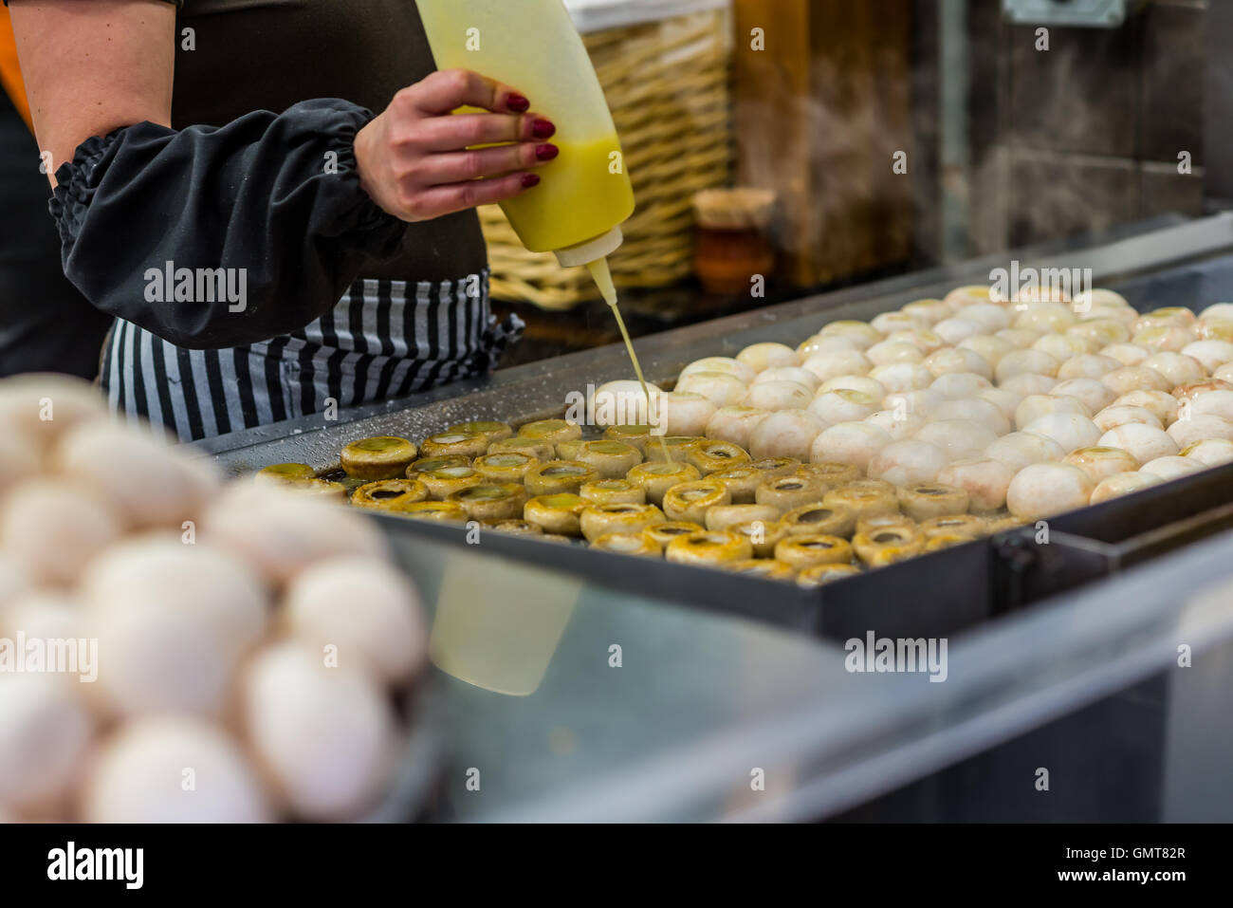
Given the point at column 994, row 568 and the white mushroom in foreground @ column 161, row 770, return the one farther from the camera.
The point at column 994, row 568

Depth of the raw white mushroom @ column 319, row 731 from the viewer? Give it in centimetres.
60.9 centimetres

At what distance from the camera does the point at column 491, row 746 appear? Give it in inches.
25.7 inches

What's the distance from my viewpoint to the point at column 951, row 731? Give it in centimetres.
65.5 centimetres

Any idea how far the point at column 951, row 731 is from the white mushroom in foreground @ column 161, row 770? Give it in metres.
0.258 metres

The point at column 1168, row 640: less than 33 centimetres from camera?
No

